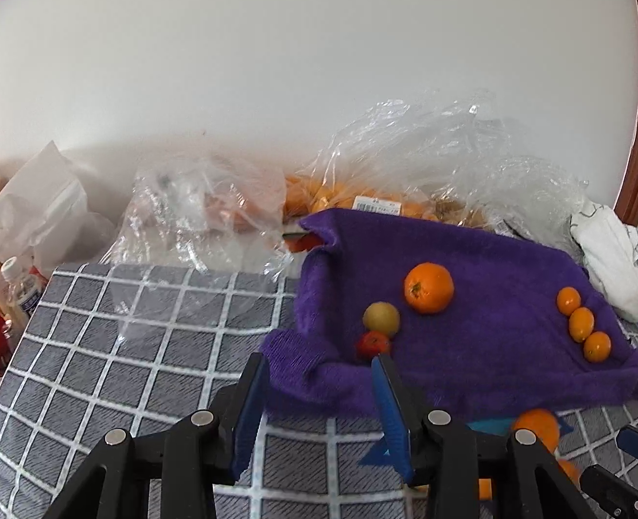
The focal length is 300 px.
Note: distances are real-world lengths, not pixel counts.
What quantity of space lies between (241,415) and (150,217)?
0.248 m

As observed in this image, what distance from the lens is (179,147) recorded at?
404 millimetres

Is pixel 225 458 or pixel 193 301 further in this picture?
pixel 193 301

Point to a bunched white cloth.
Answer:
(611,258)

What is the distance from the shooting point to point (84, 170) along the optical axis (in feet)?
1.334

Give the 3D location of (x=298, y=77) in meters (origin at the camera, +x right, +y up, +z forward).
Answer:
(-0.028, 0.252, 0.358)

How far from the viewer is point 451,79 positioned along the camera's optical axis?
1.149 feet

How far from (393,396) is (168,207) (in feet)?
0.885

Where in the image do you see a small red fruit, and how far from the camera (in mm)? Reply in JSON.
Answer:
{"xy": [373, 344], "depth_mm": 190}

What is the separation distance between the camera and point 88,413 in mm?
139

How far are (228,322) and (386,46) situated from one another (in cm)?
39.8

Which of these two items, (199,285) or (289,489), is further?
(199,285)

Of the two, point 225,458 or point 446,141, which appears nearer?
point 225,458

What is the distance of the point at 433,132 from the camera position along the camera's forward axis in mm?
358

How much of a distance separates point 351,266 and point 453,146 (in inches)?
9.69

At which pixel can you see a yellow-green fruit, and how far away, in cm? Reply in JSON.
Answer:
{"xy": [381, 318], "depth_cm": 20.7}

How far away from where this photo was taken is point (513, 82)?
0.340m

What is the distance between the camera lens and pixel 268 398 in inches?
6.09

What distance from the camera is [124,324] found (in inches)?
8.09

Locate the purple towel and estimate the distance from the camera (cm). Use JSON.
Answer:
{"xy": [495, 337], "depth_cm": 22.0}

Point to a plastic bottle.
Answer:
[23, 287]

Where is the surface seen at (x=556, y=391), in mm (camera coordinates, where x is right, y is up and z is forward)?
(171, -90, 148)
